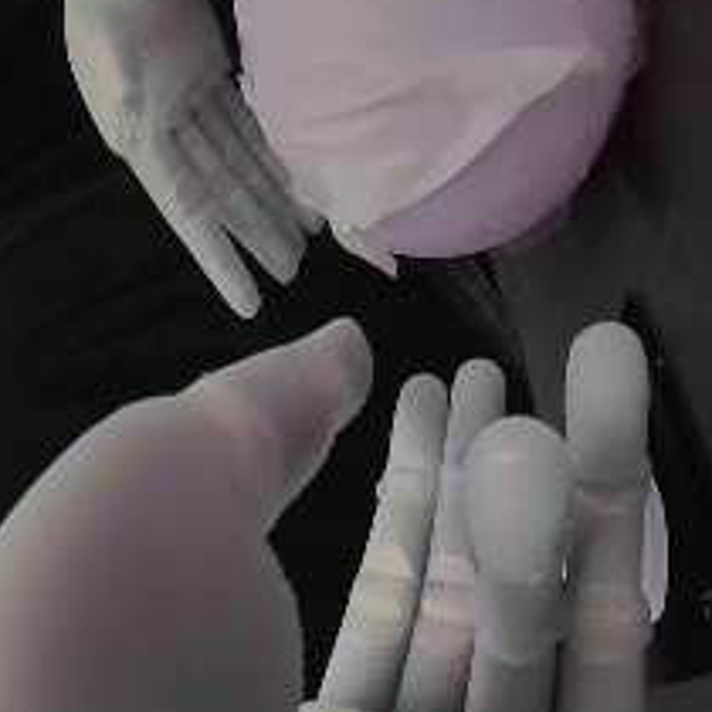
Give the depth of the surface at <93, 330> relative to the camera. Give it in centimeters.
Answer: 78.9 cm
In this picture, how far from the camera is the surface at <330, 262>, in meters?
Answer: 0.761 m
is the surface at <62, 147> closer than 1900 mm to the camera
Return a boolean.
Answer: True
